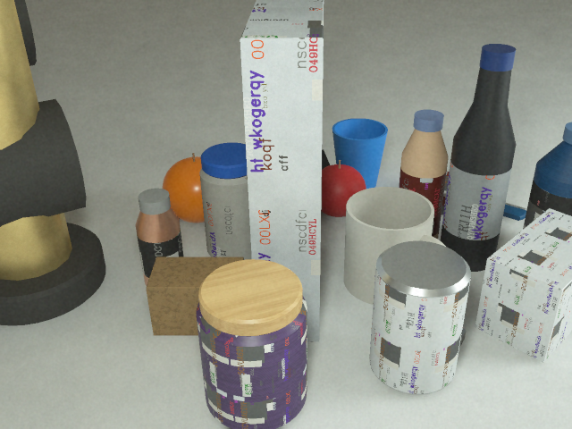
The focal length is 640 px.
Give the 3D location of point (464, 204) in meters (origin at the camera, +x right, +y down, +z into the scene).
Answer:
(0.180, -0.010, 0.645)

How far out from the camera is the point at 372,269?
0.616 m

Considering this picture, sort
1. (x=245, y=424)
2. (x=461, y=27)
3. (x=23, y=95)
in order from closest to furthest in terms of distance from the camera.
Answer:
(x=245, y=424) → (x=23, y=95) → (x=461, y=27)

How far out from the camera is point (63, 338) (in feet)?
1.973

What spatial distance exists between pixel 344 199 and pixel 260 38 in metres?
0.326

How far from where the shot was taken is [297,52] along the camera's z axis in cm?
45.2

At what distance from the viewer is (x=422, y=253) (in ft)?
1.702

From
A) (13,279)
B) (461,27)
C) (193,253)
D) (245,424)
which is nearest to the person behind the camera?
(245,424)

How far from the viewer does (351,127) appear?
0.839 metres

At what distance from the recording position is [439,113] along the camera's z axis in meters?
0.665

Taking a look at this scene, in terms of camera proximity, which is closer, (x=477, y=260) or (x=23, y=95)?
(x=23, y=95)

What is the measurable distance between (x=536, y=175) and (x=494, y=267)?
0.147 metres

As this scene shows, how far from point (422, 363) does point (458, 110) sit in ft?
2.148

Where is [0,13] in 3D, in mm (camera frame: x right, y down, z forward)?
(-234, -164, 525)

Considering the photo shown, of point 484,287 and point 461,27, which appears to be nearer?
point 484,287

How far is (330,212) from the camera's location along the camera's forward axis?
759 mm

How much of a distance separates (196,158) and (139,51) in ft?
2.379

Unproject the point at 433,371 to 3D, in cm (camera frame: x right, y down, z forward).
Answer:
(11.9, 12.7, 51.7)

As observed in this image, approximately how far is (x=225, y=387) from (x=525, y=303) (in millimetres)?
268

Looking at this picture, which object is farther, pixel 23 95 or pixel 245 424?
pixel 23 95

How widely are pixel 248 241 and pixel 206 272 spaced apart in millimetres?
100

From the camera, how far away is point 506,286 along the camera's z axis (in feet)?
1.838

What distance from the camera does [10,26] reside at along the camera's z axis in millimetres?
535
